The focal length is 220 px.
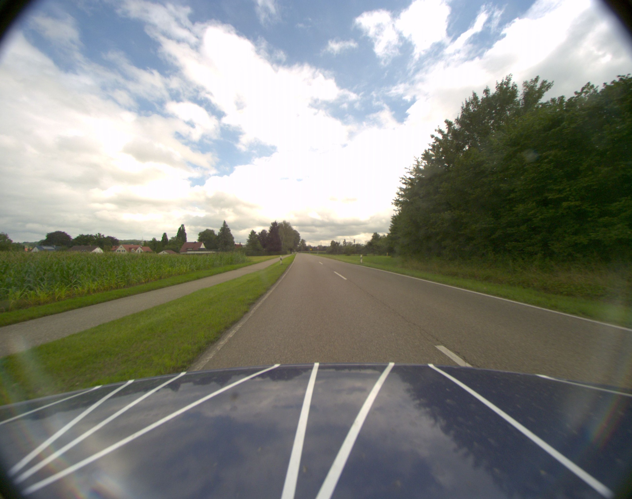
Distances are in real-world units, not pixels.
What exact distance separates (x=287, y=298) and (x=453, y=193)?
10.7 metres

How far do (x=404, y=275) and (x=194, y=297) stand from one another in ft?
34.3

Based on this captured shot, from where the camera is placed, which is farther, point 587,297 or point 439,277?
point 439,277

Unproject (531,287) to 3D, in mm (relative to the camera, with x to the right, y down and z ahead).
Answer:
(7518, 1259, 7801)

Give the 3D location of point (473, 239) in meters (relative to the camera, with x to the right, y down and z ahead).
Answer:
(10.30, -0.80, 14.62)

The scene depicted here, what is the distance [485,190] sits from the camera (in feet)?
35.8

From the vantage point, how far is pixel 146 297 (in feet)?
31.5

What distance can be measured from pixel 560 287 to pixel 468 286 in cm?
236

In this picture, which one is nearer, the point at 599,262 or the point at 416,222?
the point at 599,262

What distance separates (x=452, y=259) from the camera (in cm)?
1601

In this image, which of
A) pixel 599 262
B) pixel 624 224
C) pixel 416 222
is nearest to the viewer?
pixel 624 224

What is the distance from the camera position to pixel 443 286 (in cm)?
889

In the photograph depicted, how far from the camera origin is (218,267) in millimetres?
22706

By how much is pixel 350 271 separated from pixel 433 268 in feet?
18.8

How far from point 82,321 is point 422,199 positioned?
69.3 ft

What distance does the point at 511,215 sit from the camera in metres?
10.3

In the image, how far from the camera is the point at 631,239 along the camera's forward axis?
594 centimetres

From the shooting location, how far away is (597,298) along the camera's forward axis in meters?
5.89

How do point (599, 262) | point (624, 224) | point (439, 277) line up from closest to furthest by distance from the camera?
point (624, 224) < point (599, 262) < point (439, 277)

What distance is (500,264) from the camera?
38.1ft

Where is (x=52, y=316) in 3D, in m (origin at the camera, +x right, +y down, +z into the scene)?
(-7.86, 1.91, 6.59)

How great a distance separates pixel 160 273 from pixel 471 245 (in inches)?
786

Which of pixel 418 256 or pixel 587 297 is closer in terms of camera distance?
pixel 587 297
